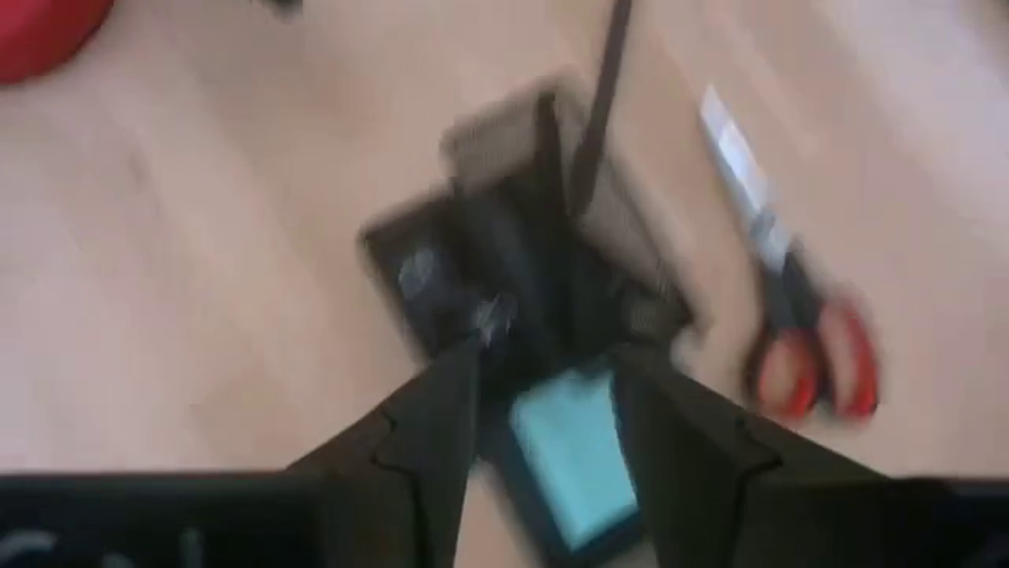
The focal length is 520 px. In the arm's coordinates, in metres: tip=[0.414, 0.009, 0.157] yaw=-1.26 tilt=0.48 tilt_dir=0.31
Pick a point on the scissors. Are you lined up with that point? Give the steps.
Scissors: at (811, 365)
Spot straight below the gripper: (523, 356)
Error right in the image ~ 0.156 m
Error up in the image ~ -0.006 m
Image right, in the arm's axes = (cos(yaw), sin(yaw)) = (cos(-1.26), sin(-1.26)) = (0.306, -0.952)
Image up, in the arm's axes = (-sin(yaw), cos(yaw)) = (0.952, 0.306)
Move = error right * image right + error up * image up = 0.156 * (0.306, -0.952) + (-0.006) * (0.952, 0.306) = (0.042, -0.150) m
Target = tip + move = (0.414, 0.009) + (0.042, -0.150) = (0.456, -0.141) m
Distance to move = sqrt(0.042**2 + (-0.150)**2) = 0.156 m
Lined up (within 0.02 m)? 0.156 >= 0.02, so no
